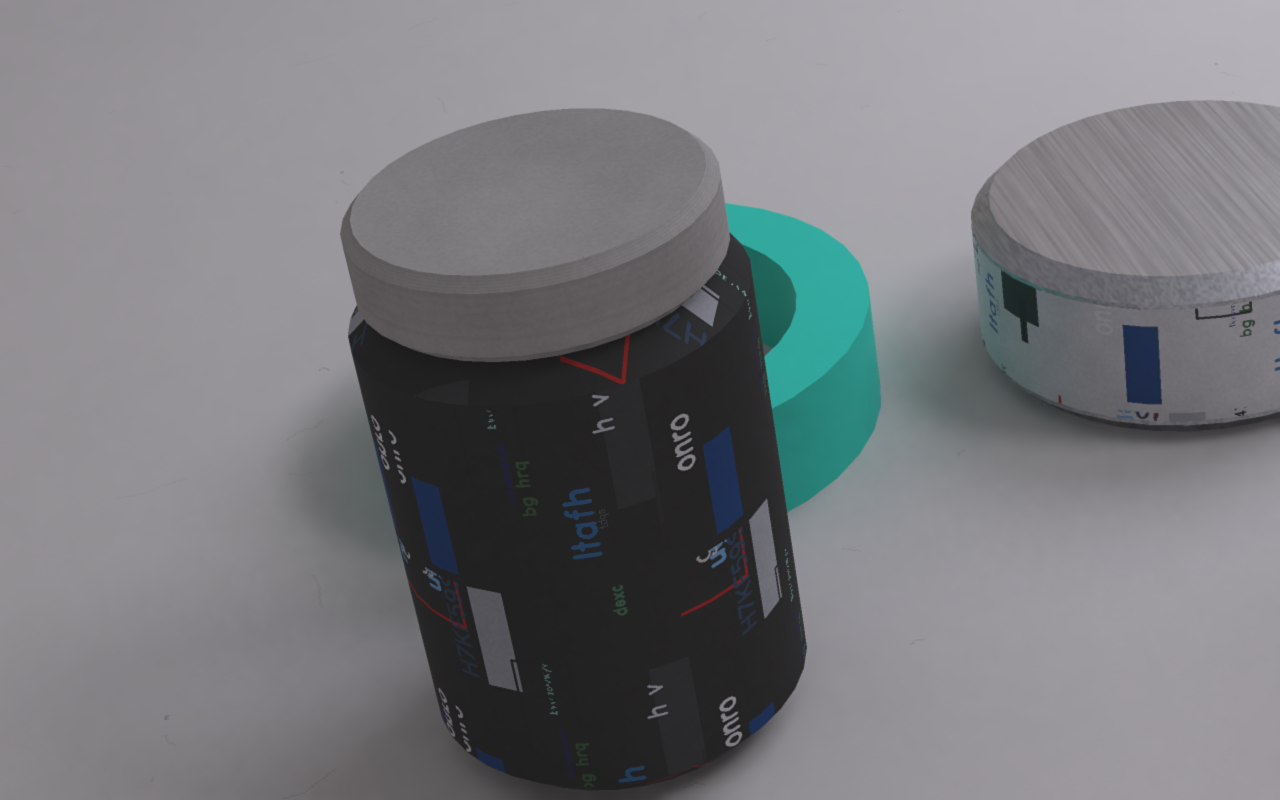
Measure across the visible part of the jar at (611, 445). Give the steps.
Physical size ≈ 6.4 cm
Edge pixels: (383, 479), (773, 421)
Apparent size = √((773 - 383)² + (479 - 421)²) = 394 px
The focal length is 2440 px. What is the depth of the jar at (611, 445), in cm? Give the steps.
Depth = focal length · physical size / apparent size = 2440 · 6.4 / 394 = 39.6 cm
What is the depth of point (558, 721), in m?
0.399
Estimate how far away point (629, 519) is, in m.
0.379
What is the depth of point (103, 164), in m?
0.673
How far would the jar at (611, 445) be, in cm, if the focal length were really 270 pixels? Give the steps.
Depth = focal length · physical size / apparent size = 270 · 6.4 / 394 = 4.4 cm
